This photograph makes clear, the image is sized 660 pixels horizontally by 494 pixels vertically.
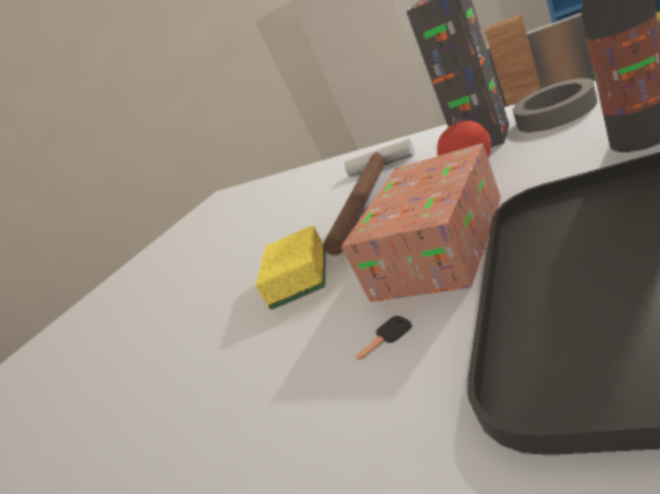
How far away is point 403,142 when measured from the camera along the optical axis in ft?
2.659

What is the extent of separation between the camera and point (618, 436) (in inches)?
9.81

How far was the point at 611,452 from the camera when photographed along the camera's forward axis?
0.838 ft

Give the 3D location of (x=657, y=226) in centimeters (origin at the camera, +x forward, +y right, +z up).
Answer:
(39.1, 25.2, 1.6)

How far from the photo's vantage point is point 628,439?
24.8 cm

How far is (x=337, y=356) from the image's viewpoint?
17.53 inches

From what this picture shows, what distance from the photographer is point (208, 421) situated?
17.72 inches

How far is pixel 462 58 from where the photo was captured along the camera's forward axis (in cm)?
65.5

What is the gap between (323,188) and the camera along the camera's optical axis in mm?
883

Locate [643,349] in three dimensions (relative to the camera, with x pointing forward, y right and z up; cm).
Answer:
(29.8, 18.7, -6.1)

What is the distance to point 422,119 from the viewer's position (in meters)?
2.367
